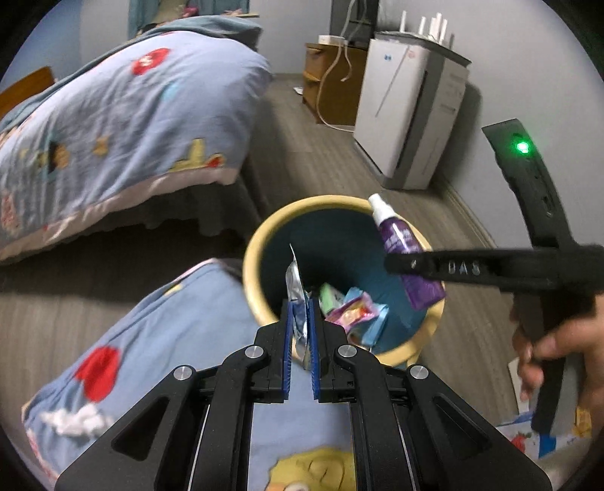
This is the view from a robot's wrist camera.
### Judging from the image, how far is the white appliance seen at (408,113) from point (196,392) in metres? Round it. Return JSON.
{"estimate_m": 0.83}

### Find a wooden cabinet and give the pixel. Return JSON.
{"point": [332, 83]}

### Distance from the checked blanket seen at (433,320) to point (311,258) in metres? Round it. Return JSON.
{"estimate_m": null}

